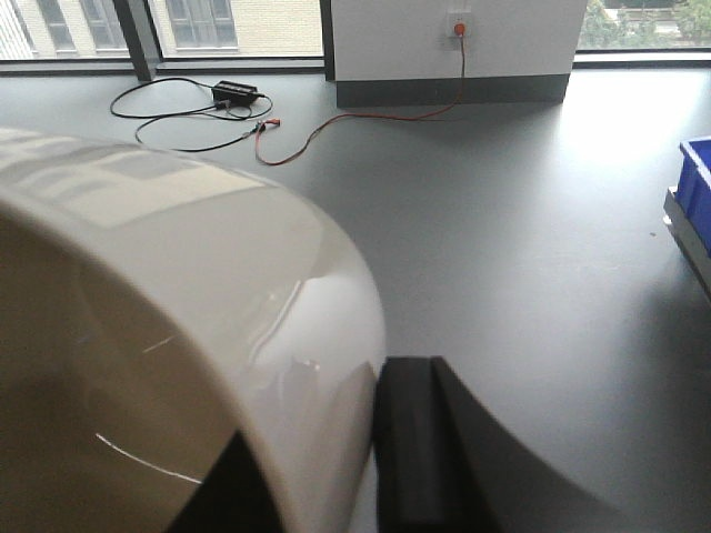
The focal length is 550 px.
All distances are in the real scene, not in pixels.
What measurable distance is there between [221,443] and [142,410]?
2.7 cm

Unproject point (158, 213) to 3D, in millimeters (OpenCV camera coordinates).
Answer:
(-35, -6, 97)

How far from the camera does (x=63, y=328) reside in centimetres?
16.6

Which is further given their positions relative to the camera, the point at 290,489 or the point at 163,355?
the point at 163,355

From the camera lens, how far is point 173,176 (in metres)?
0.114

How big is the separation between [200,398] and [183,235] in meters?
0.089

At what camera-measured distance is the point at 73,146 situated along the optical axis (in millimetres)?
118

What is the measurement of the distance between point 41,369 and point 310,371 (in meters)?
0.114

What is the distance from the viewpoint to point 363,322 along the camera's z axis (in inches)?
4.68

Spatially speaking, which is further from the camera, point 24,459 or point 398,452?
point 24,459

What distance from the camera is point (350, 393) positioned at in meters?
0.104

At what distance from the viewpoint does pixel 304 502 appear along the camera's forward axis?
0.088 metres

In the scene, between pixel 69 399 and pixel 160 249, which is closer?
pixel 160 249

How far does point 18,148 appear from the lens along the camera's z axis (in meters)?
0.109

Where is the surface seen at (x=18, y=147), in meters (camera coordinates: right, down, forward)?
(-0.067, -0.020, 0.110)

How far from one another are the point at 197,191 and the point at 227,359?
0.042 metres

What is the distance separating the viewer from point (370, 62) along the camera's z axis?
7.289 feet
